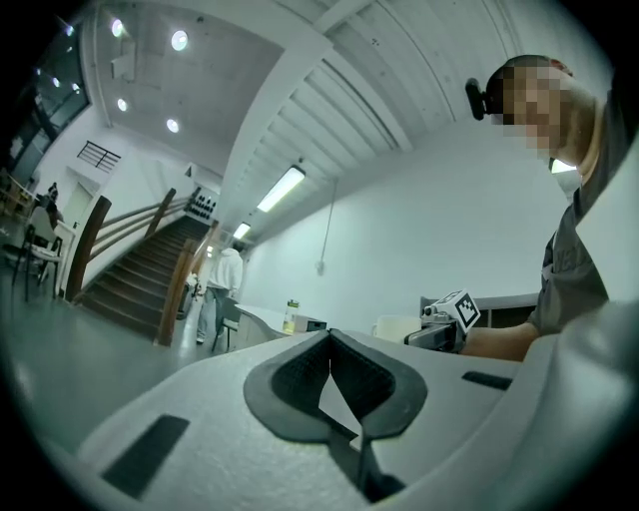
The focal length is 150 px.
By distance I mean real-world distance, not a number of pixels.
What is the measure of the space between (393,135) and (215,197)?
7.876 m

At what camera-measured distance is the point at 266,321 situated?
2.918ft

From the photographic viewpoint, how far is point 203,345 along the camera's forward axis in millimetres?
1561

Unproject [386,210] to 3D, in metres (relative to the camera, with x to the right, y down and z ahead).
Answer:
(0.535, -0.376, 1.172)

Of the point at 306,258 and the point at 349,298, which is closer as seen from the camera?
the point at 349,298

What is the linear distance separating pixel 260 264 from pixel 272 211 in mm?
1183

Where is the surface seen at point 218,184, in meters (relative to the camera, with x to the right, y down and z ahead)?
(-4.485, -3.063, 5.377)

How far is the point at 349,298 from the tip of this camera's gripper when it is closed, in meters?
1.096

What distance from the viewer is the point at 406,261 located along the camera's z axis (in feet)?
2.984

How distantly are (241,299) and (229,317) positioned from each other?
2.156 metres

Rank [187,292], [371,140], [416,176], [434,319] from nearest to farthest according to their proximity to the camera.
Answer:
[434,319], [416,176], [371,140], [187,292]

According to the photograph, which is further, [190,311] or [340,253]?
[190,311]

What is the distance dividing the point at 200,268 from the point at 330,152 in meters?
3.624

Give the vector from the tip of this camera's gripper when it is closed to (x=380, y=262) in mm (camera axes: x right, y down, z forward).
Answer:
(418, 4, 949)

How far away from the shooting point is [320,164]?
1766mm

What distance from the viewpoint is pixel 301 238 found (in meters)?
2.110

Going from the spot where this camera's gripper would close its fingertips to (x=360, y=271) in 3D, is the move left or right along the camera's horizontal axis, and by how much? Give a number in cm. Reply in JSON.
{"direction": "right", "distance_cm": 29.4}

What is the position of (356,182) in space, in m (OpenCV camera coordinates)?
(0.394, -0.840, 1.607)

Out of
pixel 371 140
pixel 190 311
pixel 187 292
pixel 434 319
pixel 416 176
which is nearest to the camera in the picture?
pixel 434 319

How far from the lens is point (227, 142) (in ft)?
12.288

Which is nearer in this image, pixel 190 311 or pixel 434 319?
pixel 434 319

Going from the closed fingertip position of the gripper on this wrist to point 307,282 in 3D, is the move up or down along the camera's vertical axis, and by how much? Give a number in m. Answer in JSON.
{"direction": "down", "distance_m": 0.253}

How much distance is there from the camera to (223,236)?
183.95 inches

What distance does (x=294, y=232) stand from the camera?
93.27 inches

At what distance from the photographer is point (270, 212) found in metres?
3.065

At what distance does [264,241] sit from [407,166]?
10.766ft

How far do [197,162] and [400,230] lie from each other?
7.625m
